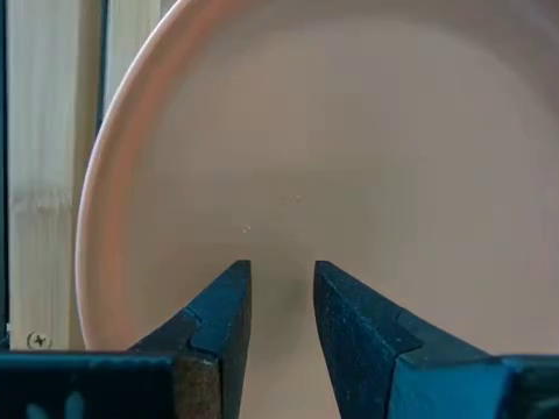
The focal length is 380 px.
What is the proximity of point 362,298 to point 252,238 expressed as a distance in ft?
0.159

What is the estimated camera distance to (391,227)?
0.425ft

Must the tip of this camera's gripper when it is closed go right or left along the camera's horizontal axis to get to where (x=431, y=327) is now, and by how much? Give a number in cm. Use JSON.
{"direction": "right", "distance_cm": 2.5}

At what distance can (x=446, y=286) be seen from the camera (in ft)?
0.448

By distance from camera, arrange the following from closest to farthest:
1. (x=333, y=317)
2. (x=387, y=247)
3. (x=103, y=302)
1. (x=333, y=317)
2. (x=103, y=302)
3. (x=387, y=247)

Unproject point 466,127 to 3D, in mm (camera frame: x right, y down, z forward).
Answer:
(61, -27, 128)

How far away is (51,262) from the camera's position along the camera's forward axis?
0.125 m

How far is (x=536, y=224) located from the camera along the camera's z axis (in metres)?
0.138

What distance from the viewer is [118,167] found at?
0.105 meters

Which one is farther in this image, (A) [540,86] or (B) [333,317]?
(A) [540,86]

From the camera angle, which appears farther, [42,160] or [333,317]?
[42,160]

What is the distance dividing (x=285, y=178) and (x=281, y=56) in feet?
0.119

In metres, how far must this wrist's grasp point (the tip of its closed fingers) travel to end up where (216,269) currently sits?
0.025

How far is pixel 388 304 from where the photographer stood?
0.260 feet

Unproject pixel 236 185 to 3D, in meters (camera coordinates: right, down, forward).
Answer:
(-0.013, -0.007, 0.117)

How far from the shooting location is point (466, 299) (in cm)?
13.8

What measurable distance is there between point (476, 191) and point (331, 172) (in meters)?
0.052

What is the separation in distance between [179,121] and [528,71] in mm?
112

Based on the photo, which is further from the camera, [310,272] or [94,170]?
[310,272]

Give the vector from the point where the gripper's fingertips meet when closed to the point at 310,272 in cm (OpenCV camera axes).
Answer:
(0.8, 0.1, 1.7)

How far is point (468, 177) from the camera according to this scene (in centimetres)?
13.1

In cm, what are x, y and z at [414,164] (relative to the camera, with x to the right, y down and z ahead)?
(4.4, -1.5, 12.7)

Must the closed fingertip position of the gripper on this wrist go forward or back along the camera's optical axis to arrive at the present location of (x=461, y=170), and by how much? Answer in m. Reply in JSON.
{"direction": "forward", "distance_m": 0.020}

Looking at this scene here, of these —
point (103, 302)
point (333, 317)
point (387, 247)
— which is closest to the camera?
point (333, 317)

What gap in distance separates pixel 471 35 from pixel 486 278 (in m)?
0.082

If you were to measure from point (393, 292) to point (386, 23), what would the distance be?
3.42 inches

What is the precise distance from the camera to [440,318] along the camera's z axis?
0.138 metres
